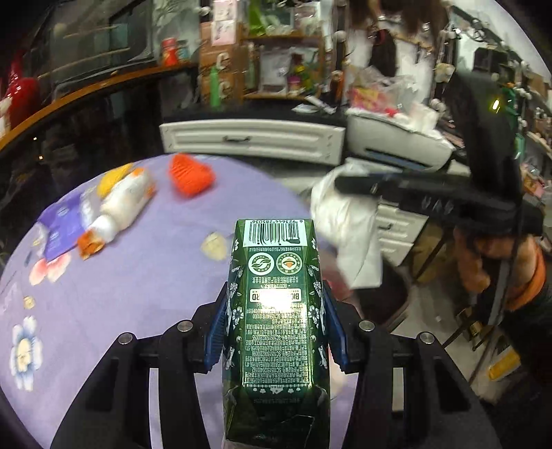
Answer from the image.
Relative to the camera, the purple floral cloth at pixel 145,276 sits at a depth of 0.21 m.
Relative to the camera, the green foil-printed drink carton at pixel 276,311 sits at a depth of 0.08 m.
Relative to the camera, the point at 149,231 sits at a depth of 0.26 m.
